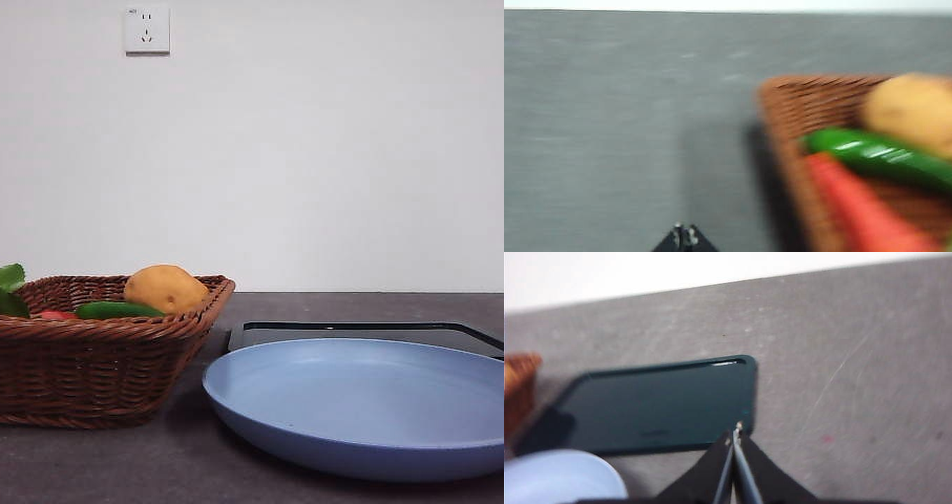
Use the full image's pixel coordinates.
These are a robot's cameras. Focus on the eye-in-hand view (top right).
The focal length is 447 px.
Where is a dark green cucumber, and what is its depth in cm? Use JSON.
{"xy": [895, 161], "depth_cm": 32.4}
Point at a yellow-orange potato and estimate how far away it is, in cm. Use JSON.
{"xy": [929, 114], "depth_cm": 32.4}
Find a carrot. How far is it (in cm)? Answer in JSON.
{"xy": [870, 228], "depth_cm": 25.5}
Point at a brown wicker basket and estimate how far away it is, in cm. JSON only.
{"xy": [805, 200], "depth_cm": 25.0}
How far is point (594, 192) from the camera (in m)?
0.336
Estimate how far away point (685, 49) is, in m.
0.594
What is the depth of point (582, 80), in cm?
49.9
